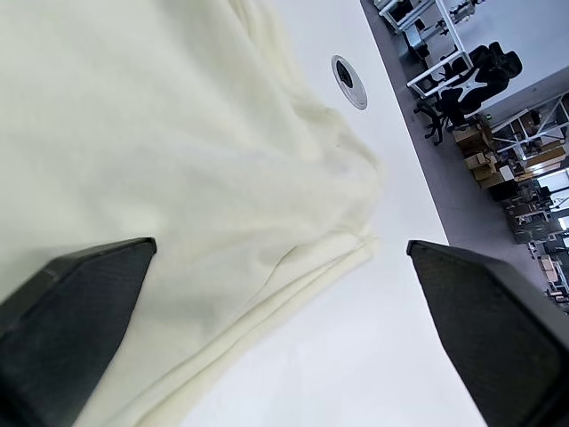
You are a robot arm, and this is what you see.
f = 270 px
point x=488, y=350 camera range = 0.060 m
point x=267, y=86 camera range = 0.158 m
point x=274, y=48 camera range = 0.186 m
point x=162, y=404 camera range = 0.081 m
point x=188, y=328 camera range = 0.093 m
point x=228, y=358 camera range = 0.102 m
